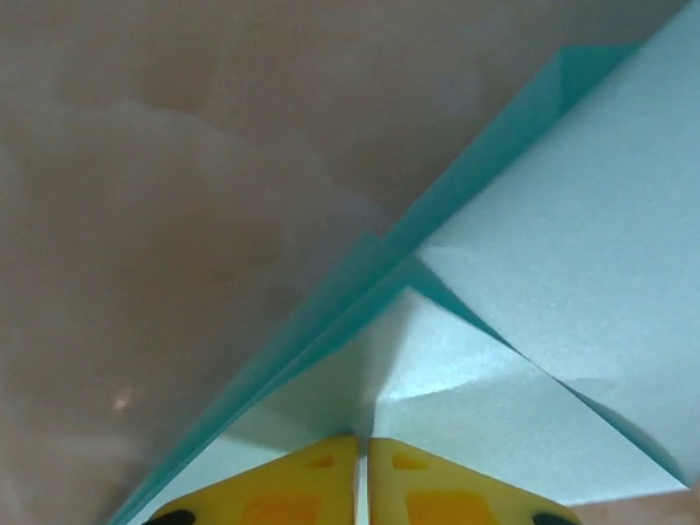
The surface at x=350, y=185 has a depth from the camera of 88 millimetres.
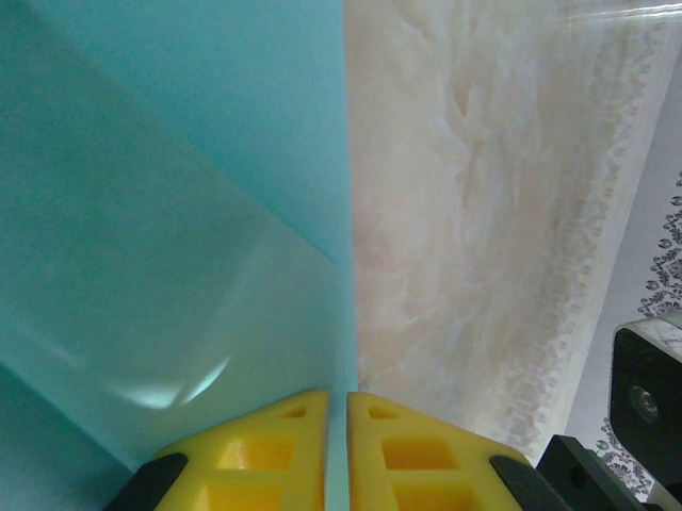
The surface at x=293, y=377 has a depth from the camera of 89 millimetres.
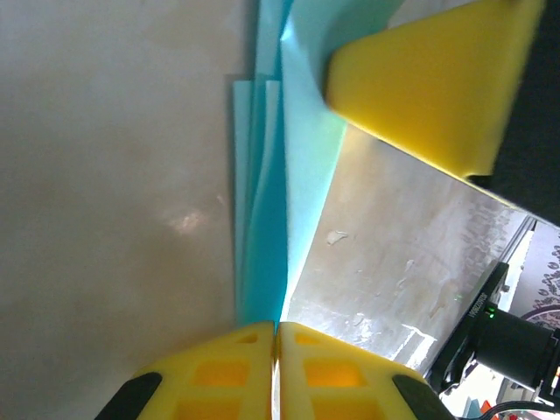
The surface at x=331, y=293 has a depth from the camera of 128 millimetres.
